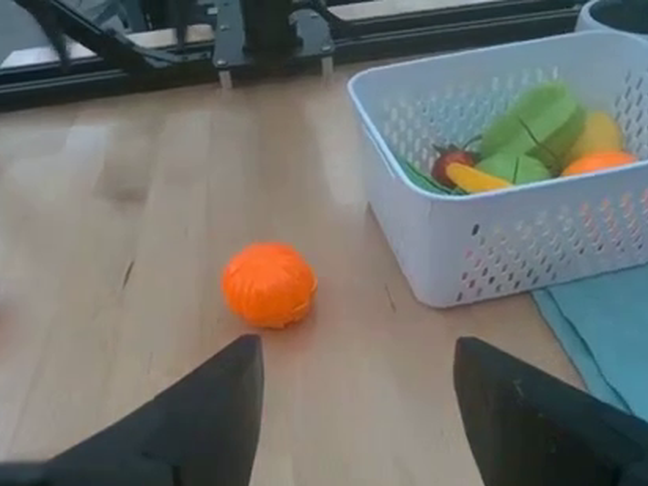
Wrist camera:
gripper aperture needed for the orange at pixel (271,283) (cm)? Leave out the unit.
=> 5.2
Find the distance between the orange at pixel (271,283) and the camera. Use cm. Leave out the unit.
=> 27.7
